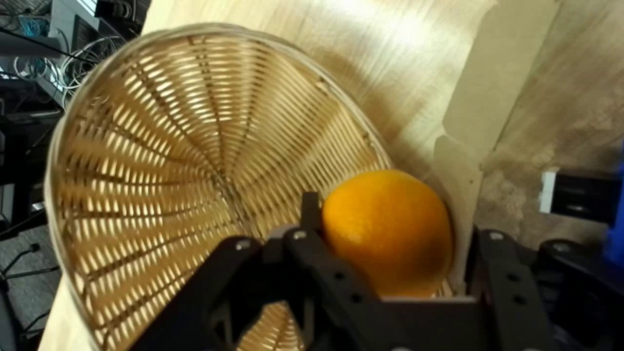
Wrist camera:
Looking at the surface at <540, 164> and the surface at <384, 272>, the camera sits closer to the surface at <384, 272>.
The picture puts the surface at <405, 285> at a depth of 12.6 centimetres.
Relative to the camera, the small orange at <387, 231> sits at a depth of 12.5 centimetres.
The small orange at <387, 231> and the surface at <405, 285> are 2.1 centimetres apart.
